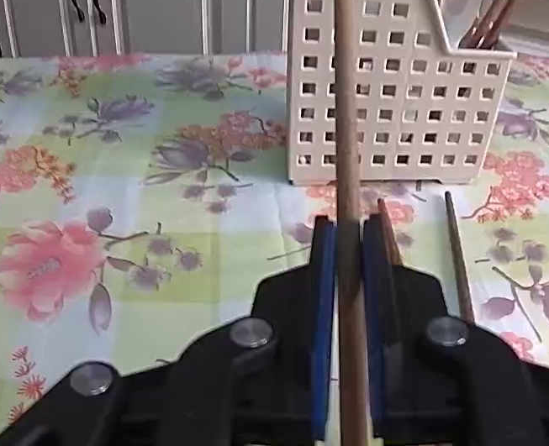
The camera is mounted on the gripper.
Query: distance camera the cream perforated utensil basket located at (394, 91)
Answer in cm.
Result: 31
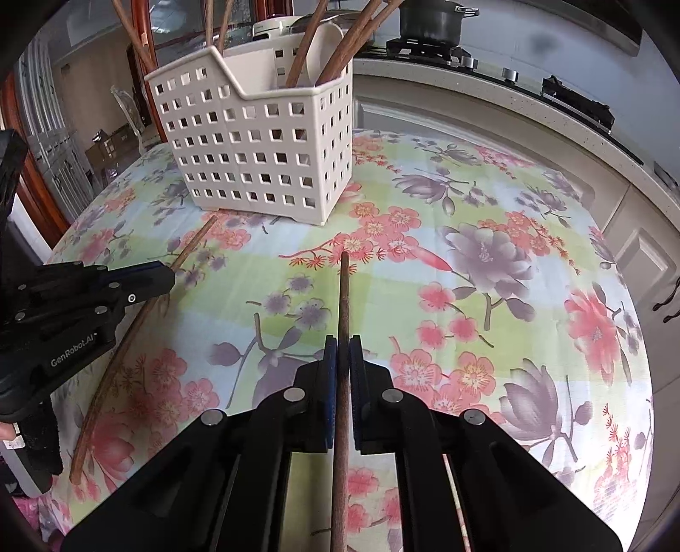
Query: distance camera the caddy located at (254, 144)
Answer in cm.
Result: 15
